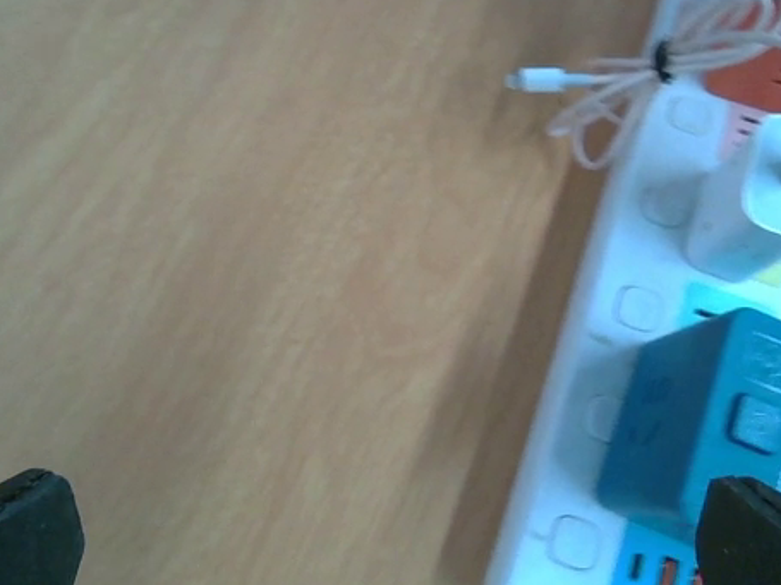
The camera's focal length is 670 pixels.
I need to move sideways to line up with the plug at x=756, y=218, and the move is 0.11 m to the right.
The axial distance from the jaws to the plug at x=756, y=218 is 0.12 m.
